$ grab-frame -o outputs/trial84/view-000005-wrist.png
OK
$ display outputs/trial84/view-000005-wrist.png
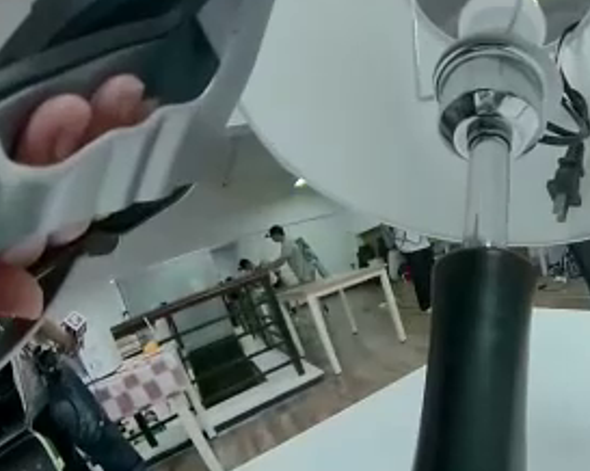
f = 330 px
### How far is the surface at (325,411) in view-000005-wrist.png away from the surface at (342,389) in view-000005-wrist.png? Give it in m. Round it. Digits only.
0.3

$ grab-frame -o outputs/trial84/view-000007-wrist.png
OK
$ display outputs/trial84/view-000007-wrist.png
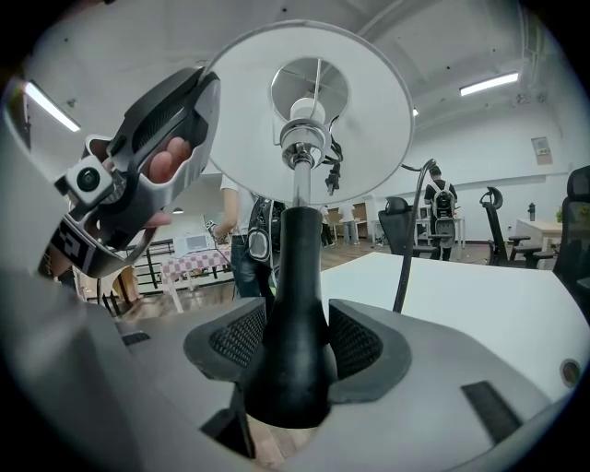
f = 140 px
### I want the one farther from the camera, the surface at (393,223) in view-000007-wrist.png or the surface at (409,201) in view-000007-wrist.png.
surface at (409,201) in view-000007-wrist.png

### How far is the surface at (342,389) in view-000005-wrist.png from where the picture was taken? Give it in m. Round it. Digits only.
2.3

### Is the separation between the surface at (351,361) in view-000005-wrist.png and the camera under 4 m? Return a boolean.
true

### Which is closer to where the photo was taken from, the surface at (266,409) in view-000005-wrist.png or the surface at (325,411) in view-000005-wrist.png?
surface at (325,411) in view-000005-wrist.png

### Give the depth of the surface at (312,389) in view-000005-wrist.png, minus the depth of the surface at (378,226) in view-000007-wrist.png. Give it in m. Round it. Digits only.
-1.9

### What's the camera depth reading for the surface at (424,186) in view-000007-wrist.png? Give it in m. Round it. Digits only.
2.8

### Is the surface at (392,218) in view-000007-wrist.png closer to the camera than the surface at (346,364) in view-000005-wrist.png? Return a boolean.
true

